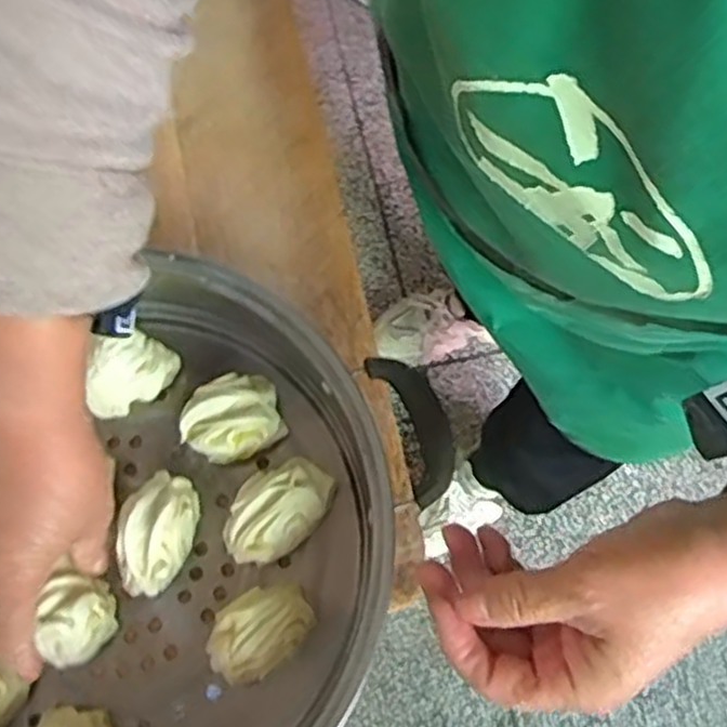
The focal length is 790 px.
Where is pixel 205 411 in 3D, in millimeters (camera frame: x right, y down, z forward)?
(-92, 28, 461)

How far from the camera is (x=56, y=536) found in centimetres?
35.4

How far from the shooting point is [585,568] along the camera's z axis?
0.302 metres

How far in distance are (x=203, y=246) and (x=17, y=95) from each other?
0.860 feet

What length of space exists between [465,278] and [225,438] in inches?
10.94

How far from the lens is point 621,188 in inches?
10.01

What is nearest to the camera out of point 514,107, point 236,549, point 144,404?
point 514,107

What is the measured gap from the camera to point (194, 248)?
543mm

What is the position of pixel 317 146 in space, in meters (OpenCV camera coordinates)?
(-0.033, -0.154, 0.560)

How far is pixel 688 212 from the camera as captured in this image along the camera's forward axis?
242 mm

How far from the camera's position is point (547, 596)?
0.993 feet

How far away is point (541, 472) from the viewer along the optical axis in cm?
93.7

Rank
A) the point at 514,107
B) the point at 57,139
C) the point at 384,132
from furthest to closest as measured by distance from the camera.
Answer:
the point at 384,132 → the point at 57,139 → the point at 514,107

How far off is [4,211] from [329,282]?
0.839ft

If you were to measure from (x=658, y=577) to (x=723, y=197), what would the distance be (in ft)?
0.457

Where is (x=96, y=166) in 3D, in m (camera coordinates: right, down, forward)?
(-0.104, -0.077, 0.308)

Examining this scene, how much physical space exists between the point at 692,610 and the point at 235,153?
41.9cm

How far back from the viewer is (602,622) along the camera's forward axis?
11.58 inches

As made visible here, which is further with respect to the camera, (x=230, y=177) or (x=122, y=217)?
(x=230, y=177)

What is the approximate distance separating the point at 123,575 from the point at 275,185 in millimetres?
276

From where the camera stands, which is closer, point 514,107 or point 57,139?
point 514,107

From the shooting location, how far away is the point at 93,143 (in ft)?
0.996

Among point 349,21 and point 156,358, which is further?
point 349,21
